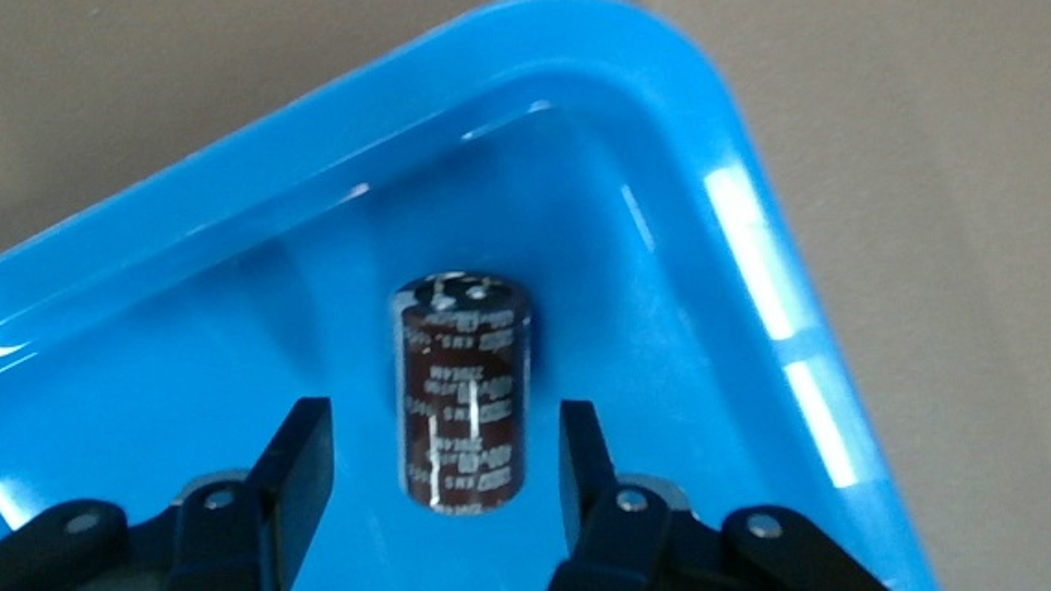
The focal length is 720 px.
> With an aperture of 11 millimetres, is the gripper too narrow for the capacitor?
Yes.
> Direction in the image for moving the capacitor to the tray at pixel (x=549, y=144)? Answer up or down.
up
